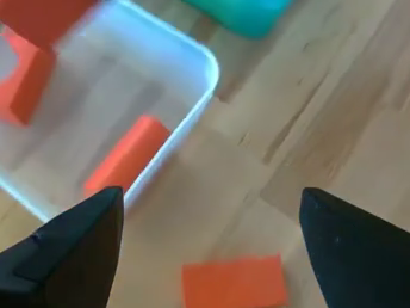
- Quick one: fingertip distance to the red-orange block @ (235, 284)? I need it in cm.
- Approximately 13.4 centimetres.
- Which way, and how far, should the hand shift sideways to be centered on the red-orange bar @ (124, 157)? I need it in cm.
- 4.7 centimetres left.
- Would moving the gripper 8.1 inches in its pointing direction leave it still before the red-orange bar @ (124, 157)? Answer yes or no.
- No.
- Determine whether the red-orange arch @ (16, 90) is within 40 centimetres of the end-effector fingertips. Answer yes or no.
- Yes.
